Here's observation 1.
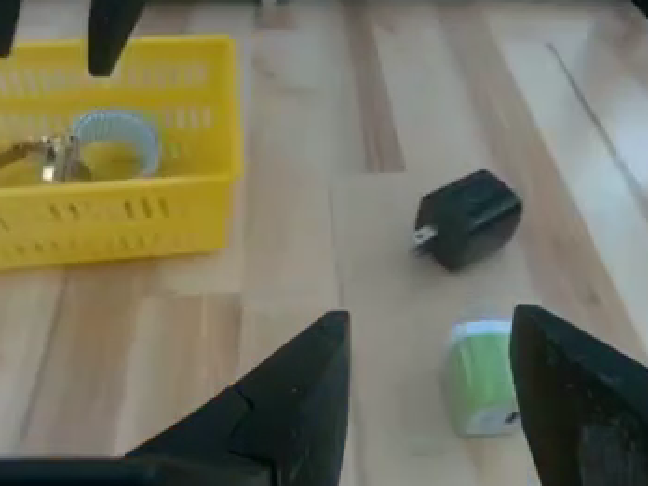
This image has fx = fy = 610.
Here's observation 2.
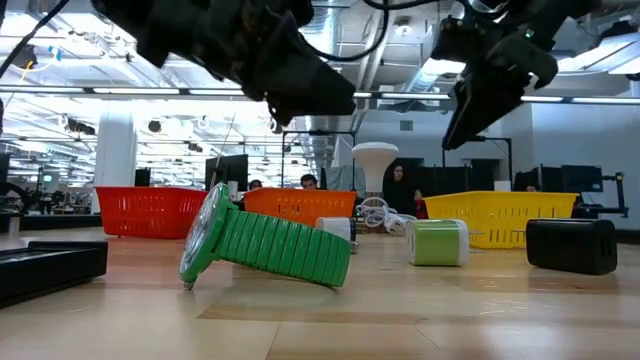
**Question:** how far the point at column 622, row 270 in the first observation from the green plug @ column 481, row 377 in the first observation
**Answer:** Estimated: 4.7 in.

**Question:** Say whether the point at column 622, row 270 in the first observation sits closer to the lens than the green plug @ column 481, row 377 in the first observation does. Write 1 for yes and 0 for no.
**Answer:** 0

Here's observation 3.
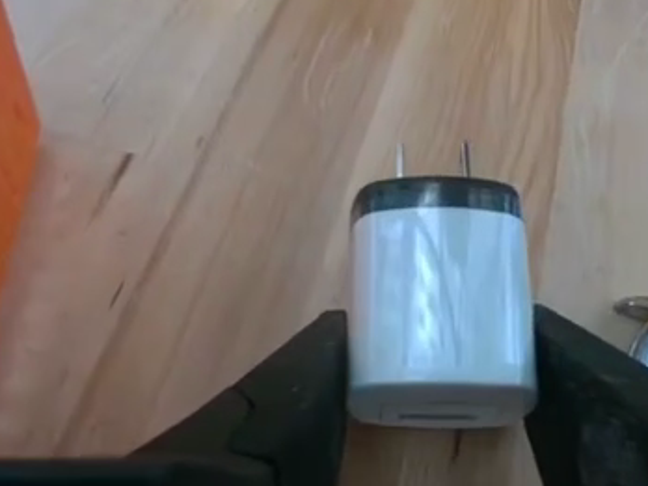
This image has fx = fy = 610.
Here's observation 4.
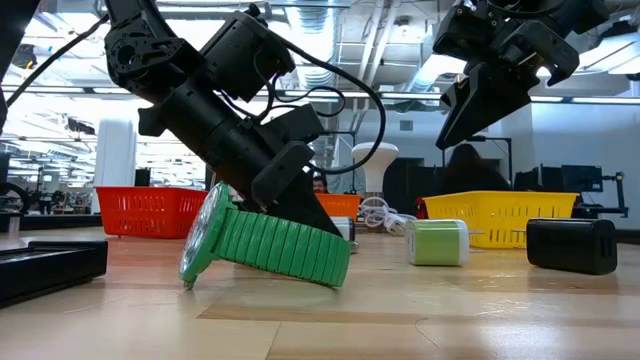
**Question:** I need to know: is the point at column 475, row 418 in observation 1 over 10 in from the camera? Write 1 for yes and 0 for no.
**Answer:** 0

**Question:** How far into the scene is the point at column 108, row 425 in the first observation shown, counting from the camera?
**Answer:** Approximately 9.3 in.

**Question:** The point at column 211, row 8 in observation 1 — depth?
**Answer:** I'd estimate 18.1 in.

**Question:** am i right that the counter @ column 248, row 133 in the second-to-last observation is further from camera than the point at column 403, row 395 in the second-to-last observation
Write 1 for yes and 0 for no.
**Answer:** 1

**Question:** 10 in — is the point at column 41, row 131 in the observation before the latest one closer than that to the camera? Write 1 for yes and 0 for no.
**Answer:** 1

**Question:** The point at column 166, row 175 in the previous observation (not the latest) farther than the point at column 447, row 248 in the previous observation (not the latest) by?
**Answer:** The gap is 1.9 in.

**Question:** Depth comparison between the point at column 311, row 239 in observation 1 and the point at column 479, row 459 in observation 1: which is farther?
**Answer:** My answer is the point at column 311, row 239 in observation 1.

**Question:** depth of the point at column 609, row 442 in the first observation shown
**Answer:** Close to 2.7 in.

